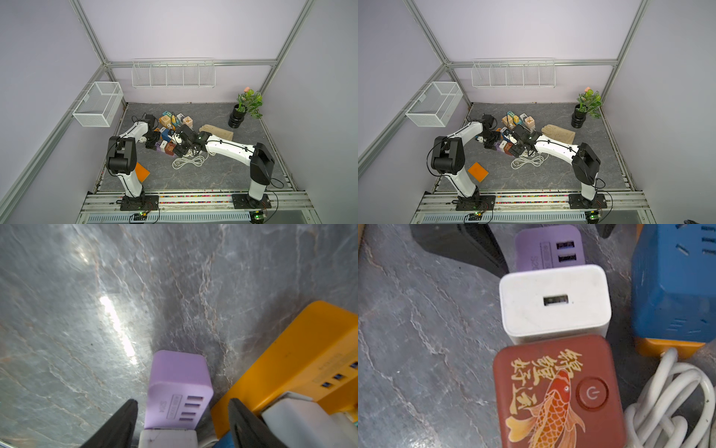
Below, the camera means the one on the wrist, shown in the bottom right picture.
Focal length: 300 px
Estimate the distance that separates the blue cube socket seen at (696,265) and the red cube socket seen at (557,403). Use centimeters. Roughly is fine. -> roughly 9 centimeters
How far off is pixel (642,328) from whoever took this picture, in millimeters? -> It's roughly 181 millimeters from the lens.
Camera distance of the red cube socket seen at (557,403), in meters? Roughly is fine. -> The camera is 0.13 meters from the red cube socket seen at (557,403).
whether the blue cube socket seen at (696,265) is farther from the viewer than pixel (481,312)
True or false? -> False.
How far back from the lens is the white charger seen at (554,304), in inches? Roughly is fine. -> It's roughly 6 inches from the lens.
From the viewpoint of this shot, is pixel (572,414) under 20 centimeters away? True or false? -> True.
